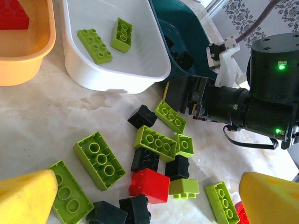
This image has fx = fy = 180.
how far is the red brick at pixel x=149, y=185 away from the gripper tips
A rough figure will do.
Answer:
About 0.14 metres straight-line.
